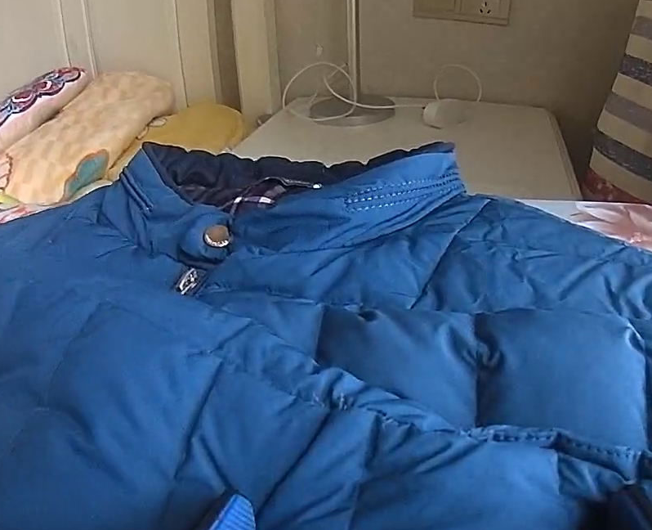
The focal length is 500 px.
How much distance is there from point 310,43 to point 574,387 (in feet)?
3.07

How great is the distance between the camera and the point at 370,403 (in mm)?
123

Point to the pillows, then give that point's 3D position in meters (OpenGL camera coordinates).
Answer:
(109,114), at (-0.417, 0.295, -0.862)

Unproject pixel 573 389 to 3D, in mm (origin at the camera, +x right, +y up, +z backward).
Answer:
(64, -31, -115)

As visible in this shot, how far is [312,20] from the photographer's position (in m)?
0.89

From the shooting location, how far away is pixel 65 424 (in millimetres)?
129

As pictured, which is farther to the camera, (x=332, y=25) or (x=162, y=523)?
(x=332, y=25)

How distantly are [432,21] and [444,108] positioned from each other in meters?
0.20

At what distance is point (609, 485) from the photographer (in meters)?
0.09

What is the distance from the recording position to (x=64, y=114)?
0.84 metres

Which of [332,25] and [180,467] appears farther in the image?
[332,25]

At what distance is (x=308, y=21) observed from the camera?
897 mm

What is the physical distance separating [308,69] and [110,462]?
3.066ft

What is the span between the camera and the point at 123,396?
0.442 feet

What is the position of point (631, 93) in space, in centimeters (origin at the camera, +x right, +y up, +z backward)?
(38.5, 25.0, -55.3)

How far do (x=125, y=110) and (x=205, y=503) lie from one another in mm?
934

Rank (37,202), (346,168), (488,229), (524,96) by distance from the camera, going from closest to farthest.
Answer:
(488,229) → (346,168) → (37,202) → (524,96)

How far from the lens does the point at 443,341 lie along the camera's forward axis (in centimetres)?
13.7
